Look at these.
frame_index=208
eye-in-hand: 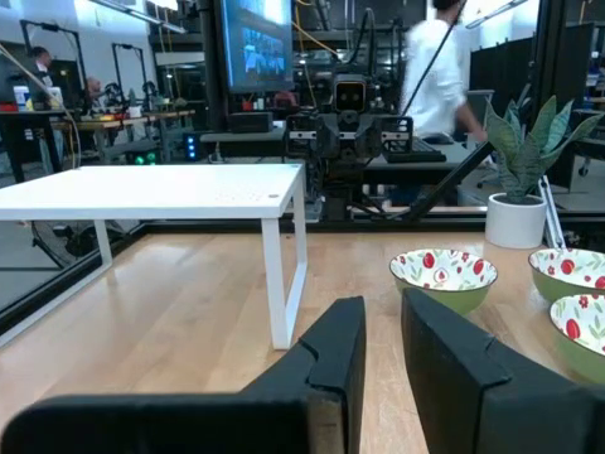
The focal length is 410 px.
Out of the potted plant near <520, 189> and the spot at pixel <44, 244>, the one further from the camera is the spot at pixel <44, 244>.
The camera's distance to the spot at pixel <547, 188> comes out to sixty-seven centimetres.
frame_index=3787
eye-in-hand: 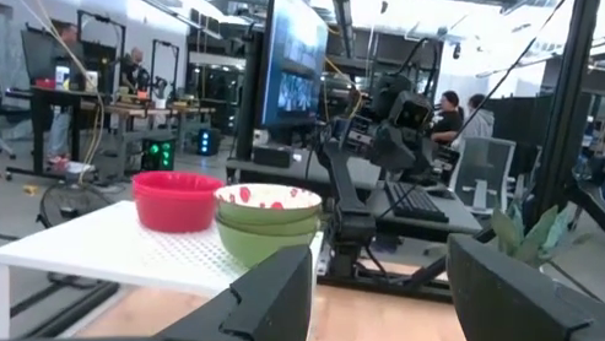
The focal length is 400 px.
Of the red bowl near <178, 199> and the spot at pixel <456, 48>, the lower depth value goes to the red bowl near <178, 199>.
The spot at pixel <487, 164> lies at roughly three hundred forty-five centimetres from the camera.
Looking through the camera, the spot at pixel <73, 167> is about four hundred twenty-five centimetres away.
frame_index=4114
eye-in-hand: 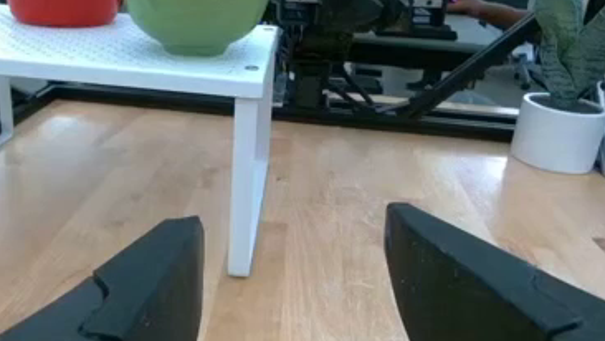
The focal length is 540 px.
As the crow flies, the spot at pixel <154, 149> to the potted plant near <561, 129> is forty-eight centimetres.
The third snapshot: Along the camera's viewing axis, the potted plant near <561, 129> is sixty-seven centimetres out.
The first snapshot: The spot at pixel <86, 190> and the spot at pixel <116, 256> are twenty-seven centimetres apart.
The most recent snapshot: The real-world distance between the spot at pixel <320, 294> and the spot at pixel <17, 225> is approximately twenty-six centimetres.
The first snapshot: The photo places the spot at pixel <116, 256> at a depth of sixty-nine centimetres.
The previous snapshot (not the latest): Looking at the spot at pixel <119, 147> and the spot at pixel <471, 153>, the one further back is the spot at pixel <119, 147>.
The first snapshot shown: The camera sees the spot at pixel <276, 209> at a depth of thirty-seven centimetres.
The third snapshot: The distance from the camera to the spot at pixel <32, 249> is forty-one centimetres.
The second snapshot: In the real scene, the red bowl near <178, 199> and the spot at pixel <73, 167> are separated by four hundred thirty-two centimetres, point to point.
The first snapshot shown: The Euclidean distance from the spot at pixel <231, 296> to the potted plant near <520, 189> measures fifty centimetres.
